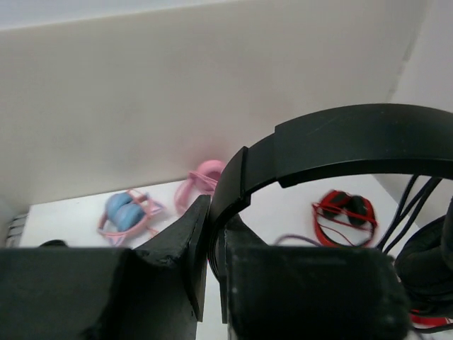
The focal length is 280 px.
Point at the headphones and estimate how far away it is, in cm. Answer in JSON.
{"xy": [128, 212], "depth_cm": 72.2}
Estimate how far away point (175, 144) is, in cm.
79.9
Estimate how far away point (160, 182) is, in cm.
89.3
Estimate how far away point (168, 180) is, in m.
0.89
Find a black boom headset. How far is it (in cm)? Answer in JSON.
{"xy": [373, 138], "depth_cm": 6.9}
